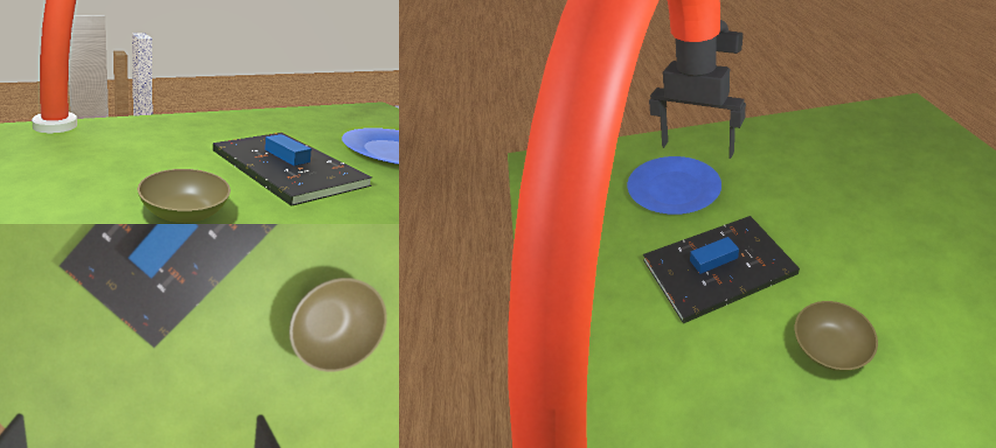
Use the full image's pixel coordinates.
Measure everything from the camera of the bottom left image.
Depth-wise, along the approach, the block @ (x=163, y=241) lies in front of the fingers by 9.6 inches.
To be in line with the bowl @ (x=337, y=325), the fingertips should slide 9.6 inches right.
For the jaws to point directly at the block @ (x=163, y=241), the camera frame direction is up.
